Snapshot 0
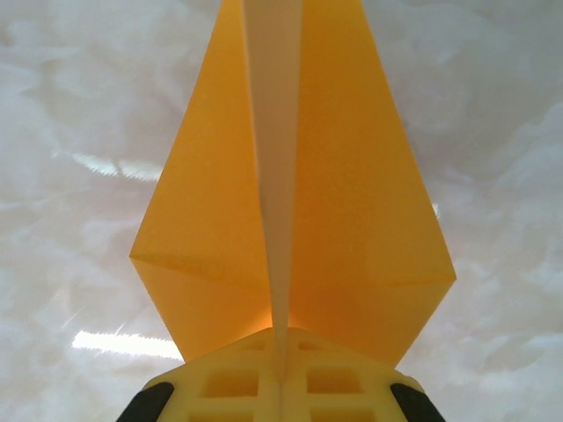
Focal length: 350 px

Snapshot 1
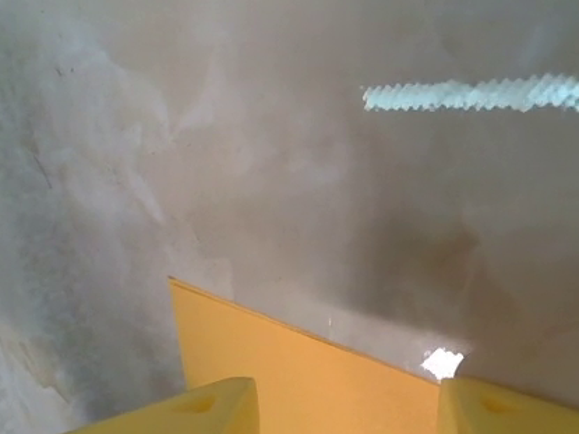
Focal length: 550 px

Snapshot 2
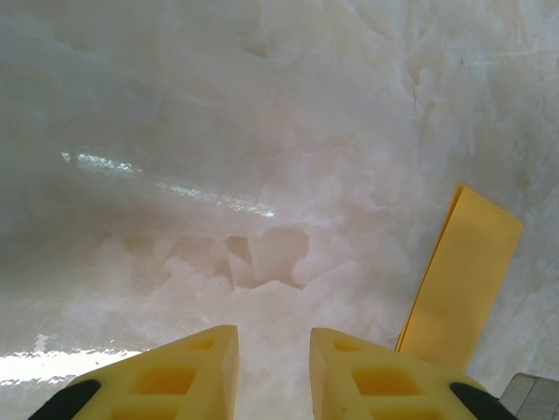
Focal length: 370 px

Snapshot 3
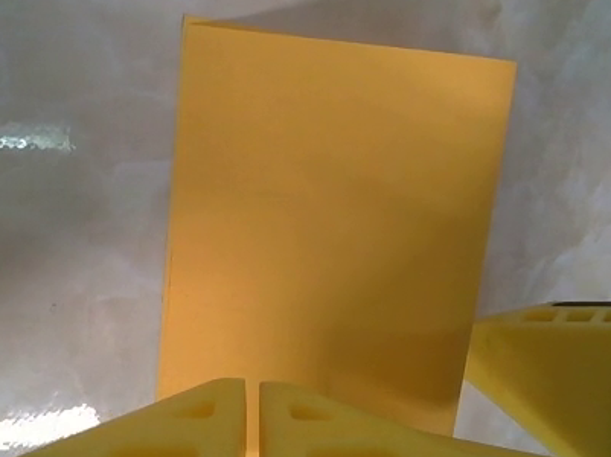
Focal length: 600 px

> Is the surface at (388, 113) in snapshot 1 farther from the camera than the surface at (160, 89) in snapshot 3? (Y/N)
N
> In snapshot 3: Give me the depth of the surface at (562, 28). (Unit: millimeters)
217 mm
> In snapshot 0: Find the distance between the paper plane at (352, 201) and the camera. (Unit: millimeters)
101 mm
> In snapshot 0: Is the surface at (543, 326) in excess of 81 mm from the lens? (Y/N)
Y
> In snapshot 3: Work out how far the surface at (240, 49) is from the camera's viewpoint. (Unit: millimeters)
106 mm
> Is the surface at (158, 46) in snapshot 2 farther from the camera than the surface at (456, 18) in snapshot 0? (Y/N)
N
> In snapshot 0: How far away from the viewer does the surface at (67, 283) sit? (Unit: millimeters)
142 mm
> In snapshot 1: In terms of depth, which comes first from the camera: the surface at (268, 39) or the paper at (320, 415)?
the surface at (268, 39)
